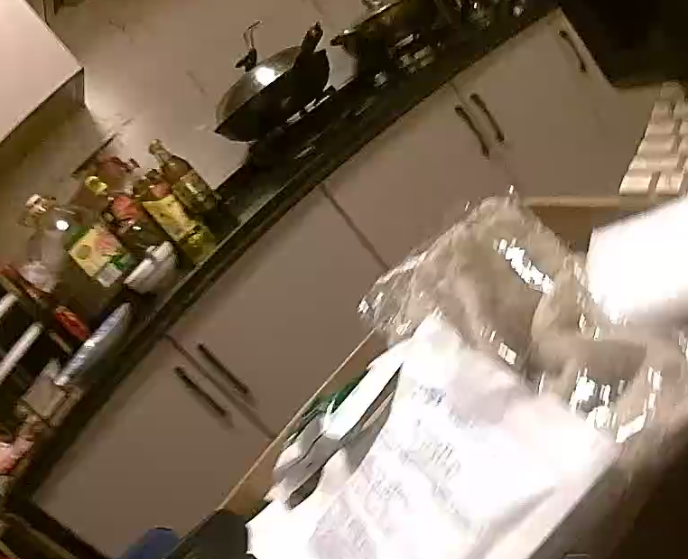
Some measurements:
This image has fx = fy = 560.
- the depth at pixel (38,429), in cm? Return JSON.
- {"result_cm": 86.7}
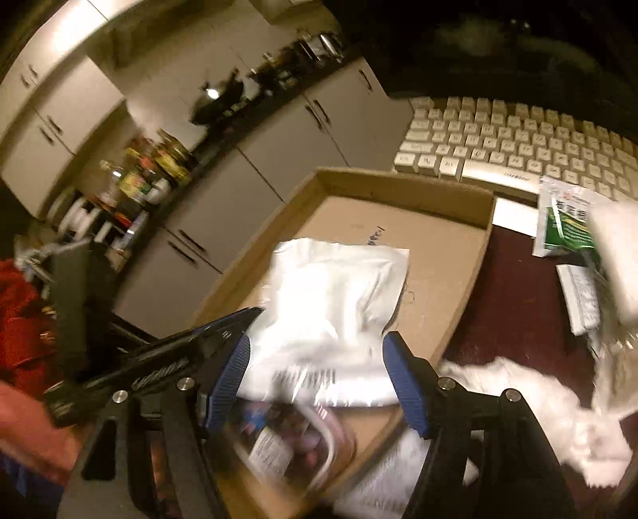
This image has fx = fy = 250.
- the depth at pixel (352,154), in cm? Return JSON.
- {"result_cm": 104.3}
